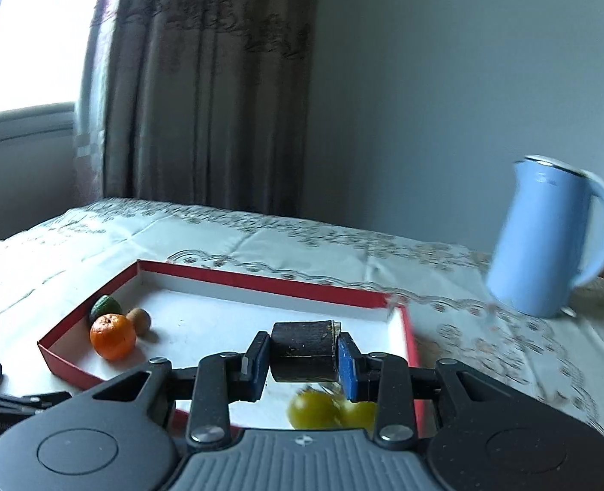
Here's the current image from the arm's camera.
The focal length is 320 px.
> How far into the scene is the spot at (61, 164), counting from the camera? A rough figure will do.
75 centimetres
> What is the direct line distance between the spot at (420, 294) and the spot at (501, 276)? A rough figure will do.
14 centimetres
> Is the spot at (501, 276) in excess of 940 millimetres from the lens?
no
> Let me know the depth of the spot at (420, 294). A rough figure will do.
42 centimetres
